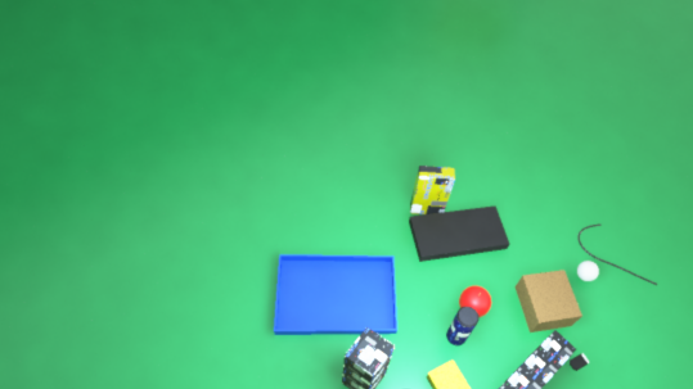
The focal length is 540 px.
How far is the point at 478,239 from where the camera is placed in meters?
1.436

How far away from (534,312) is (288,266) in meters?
0.638

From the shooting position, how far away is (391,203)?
153.1 centimetres

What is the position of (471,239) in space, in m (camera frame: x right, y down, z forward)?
(0.343, 0.125, 1.435)

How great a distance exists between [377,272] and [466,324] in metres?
0.302

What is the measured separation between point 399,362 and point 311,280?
1.007ft

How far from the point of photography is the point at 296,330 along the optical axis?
127.6cm

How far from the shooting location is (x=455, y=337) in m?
1.243

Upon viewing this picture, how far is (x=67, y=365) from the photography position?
124.6 centimetres

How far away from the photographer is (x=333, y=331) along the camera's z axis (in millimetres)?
1283

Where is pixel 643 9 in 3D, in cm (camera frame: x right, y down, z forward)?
(122.4, -76.2, 214.3)

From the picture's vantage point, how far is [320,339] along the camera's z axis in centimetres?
129.0

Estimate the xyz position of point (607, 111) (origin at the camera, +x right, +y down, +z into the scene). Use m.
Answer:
(0.906, -0.290, 1.792)

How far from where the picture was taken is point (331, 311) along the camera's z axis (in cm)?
133.1

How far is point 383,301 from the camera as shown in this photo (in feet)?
4.430
